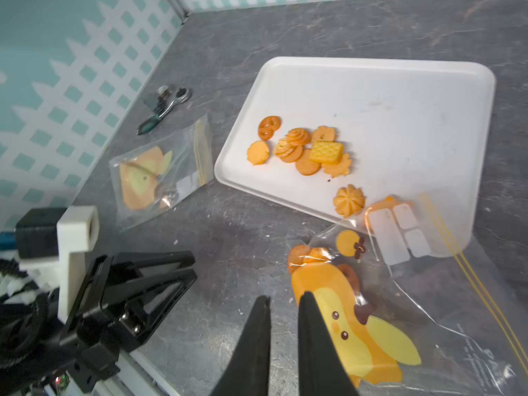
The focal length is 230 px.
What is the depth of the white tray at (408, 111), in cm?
35.8
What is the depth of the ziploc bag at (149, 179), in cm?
49.3
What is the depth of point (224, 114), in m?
0.488
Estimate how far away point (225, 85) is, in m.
0.521
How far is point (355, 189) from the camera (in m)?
0.331
